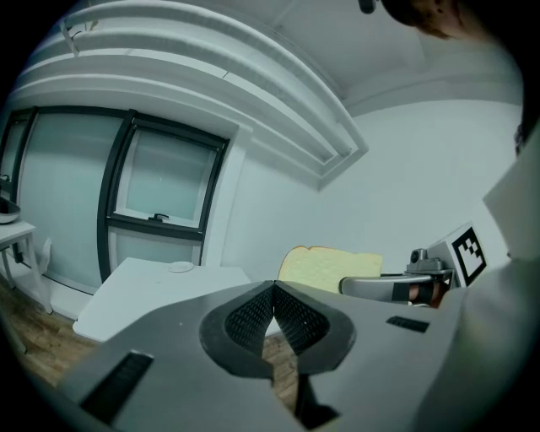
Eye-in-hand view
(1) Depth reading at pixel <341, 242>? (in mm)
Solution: 1035 millimetres
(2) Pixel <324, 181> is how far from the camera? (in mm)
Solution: 1307 millimetres
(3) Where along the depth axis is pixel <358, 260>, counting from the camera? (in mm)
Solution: 138 millimetres
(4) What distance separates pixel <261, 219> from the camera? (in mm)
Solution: 1024 millimetres
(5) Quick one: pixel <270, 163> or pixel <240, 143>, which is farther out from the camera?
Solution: pixel <270, 163>
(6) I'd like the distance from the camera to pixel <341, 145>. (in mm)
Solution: 1009 millimetres
